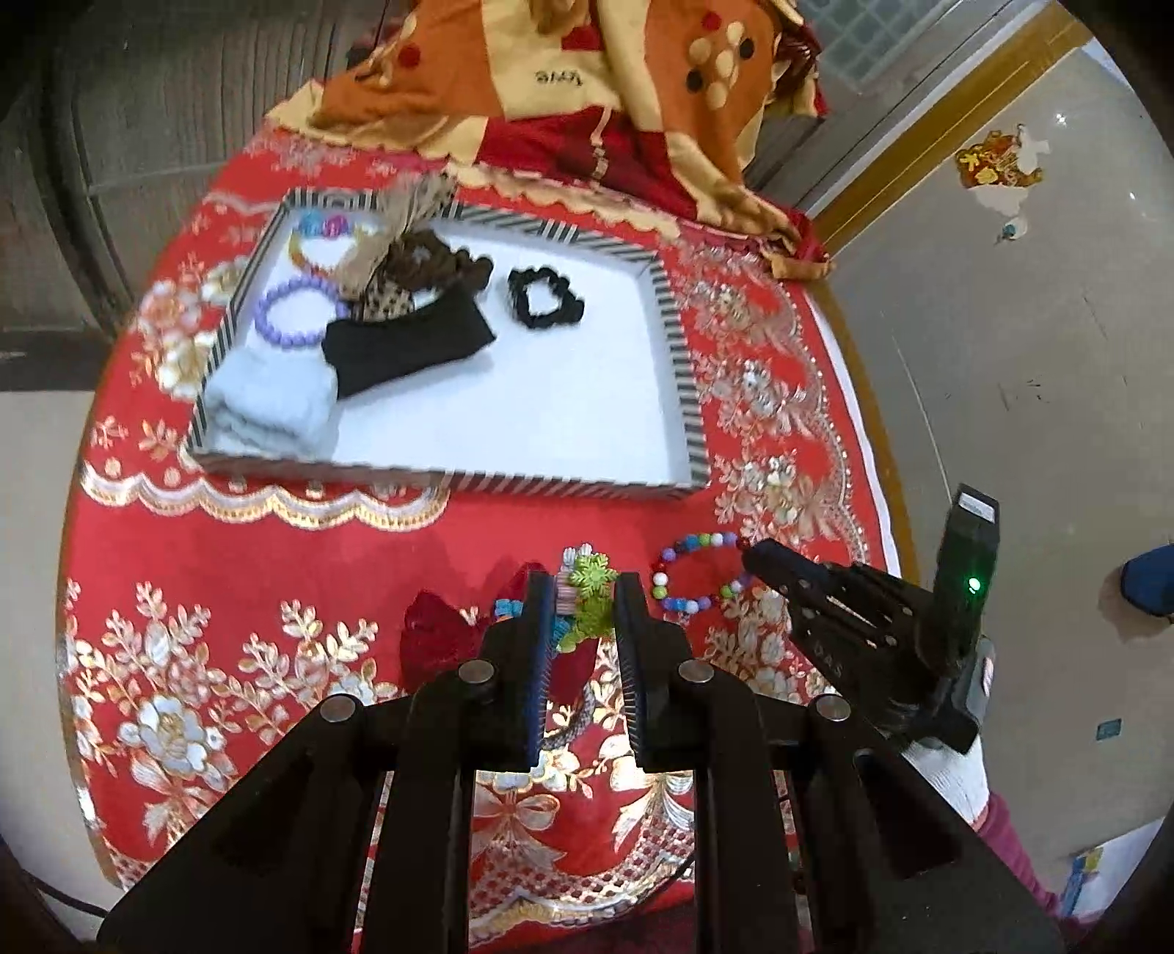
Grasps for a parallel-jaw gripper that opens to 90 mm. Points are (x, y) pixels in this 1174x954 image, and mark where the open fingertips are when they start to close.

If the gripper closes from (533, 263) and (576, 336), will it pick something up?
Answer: Yes

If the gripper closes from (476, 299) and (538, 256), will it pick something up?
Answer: No

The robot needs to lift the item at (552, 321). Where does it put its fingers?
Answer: [[501, 315], [588, 310]]

